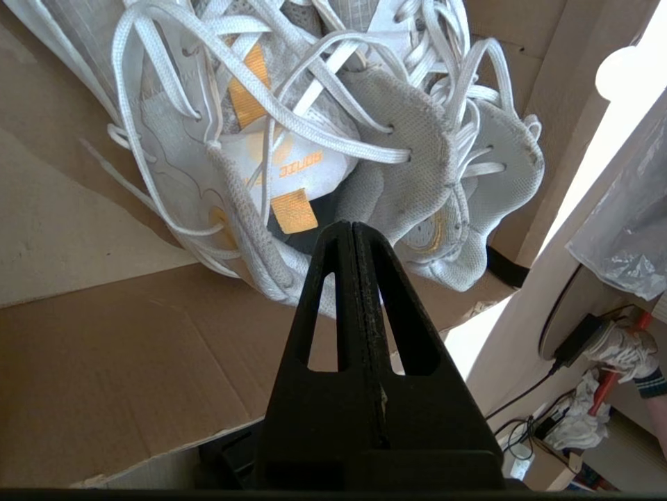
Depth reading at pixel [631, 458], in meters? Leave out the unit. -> 1.624
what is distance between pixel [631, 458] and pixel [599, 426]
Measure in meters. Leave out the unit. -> 0.181
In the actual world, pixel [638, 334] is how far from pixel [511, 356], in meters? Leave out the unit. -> 0.536
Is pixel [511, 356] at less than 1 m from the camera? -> yes
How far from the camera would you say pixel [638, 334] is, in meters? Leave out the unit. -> 1.144
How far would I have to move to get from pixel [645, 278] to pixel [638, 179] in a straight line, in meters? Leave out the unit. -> 0.189
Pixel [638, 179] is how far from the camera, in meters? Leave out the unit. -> 0.731
